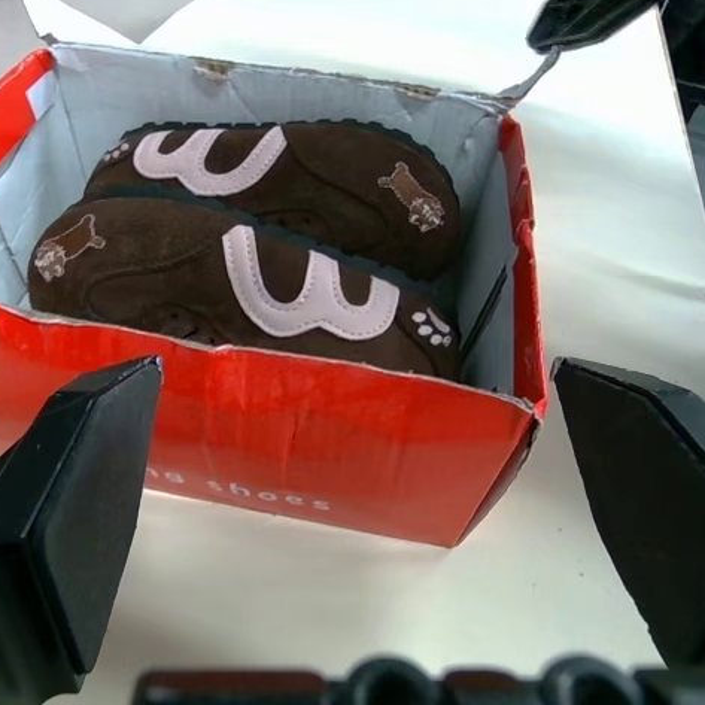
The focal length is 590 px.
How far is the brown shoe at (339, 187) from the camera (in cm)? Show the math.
Real size ≈ 14.1 cm
Edge pixels: (125, 135), (458, 217)
Size in pixels = √((458 - 125)² + (217 - 135)²) = 343 px
Distance from the camera = focal length × real size / size in pixels = 590 × 14.1 / 343 = 24.3 cm
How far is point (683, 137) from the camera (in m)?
0.39
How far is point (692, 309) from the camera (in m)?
0.28
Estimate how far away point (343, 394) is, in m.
0.15
